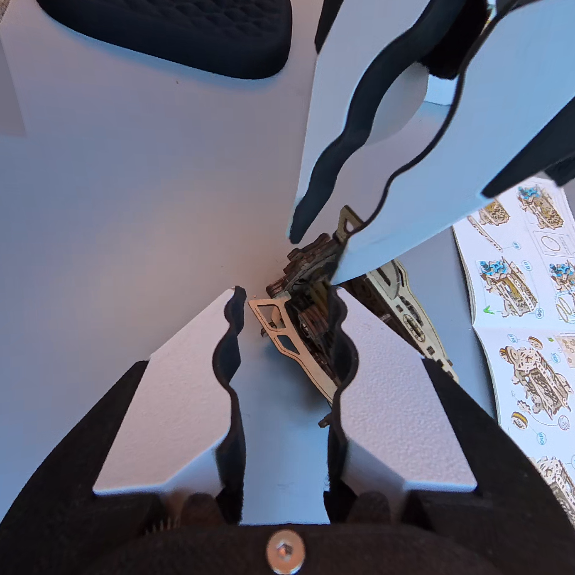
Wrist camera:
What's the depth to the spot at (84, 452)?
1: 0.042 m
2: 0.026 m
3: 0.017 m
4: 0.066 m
4
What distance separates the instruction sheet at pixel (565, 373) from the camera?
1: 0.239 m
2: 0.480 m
1
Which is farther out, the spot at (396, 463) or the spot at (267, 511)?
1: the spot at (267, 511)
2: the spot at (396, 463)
1
